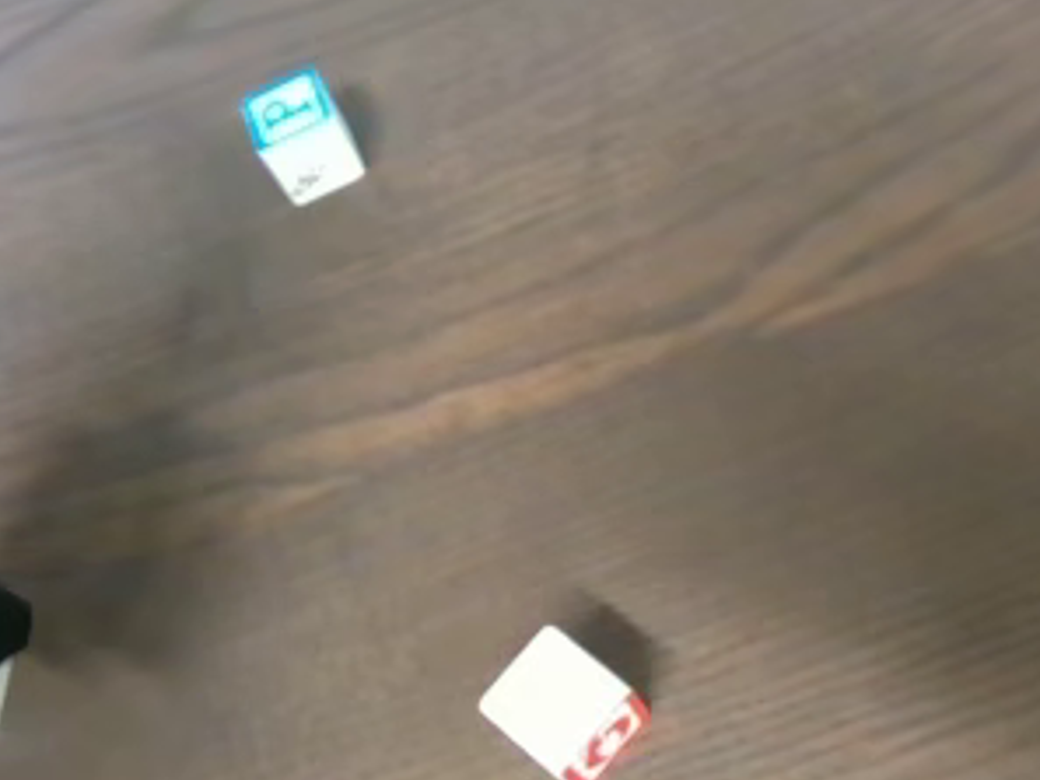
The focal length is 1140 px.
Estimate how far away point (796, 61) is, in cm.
40.8
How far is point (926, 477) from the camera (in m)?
0.337
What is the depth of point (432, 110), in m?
0.433
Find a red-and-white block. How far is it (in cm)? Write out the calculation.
Pixel: (562, 704)
Endpoints: (512, 661), (617, 753)
Size in the image = √((617 - 512)² + (753 - 661)²) = 140 px
True size ≈ 3.8 cm
Depth = focal length × true size / size in the image = 1140 × 3.8 / 140 = 30.9 cm
